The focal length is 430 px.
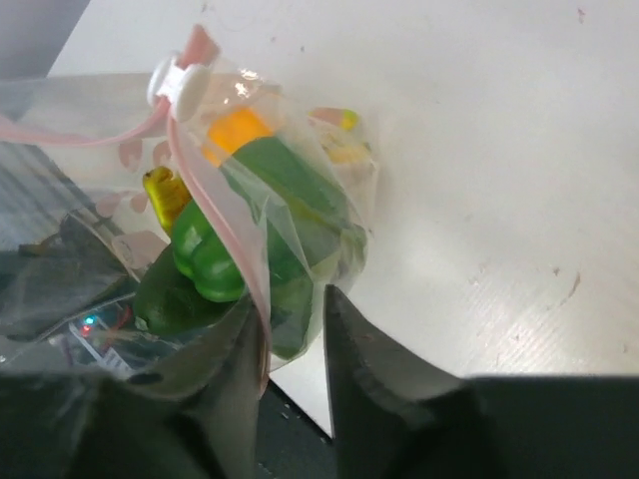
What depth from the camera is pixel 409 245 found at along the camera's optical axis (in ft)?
1.25

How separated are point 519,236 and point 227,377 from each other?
0.33 meters

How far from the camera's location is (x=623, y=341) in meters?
0.33

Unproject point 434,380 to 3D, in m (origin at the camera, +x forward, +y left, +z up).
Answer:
(0.071, -0.019, -0.023)

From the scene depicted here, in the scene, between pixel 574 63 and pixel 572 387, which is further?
pixel 574 63

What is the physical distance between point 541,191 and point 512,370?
0.479 feet

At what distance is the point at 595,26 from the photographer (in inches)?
13.68

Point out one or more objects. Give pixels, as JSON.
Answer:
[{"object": "zipper", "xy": [214, 205]}]

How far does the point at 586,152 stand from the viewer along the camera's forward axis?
1.124ft

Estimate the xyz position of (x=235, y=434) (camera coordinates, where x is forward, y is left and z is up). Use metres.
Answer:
(0.079, 0.016, -0.036)

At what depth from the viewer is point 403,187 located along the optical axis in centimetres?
38.6

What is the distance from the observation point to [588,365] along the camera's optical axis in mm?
336

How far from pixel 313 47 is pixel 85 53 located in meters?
0.31

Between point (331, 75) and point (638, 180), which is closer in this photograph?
point (638, 180)

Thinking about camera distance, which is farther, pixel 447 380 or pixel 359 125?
pixel 359 125

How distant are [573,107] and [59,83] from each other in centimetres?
56.8

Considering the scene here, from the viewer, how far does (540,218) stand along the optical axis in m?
0.35

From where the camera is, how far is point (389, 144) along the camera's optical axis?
392mm
